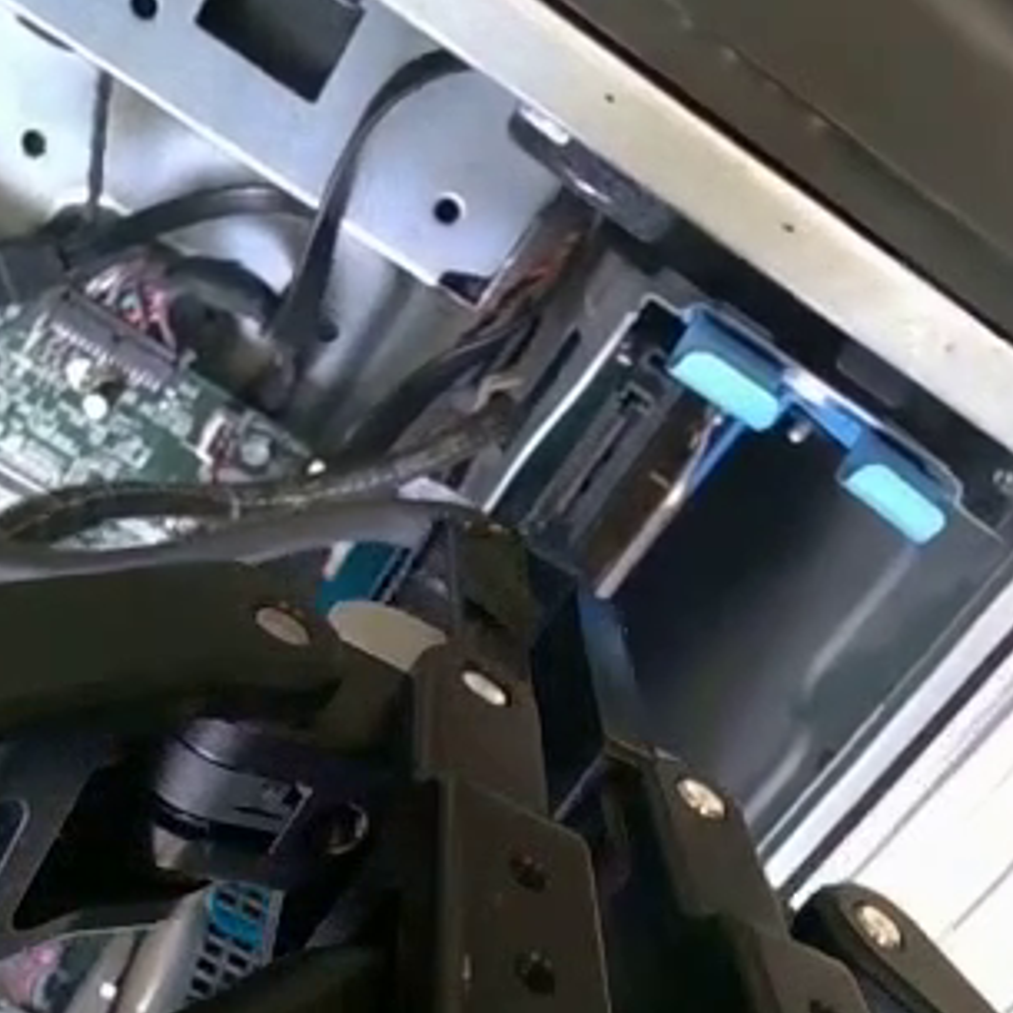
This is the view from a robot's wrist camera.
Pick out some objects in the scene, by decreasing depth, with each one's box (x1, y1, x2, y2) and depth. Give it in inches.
- black cable: [149, 256, 279, 325]; 12.1 in
- black cable: [332, 319, 528, 458]; 10.0 in
- black cable: [269, 50, 465, 365]; 9.9 in

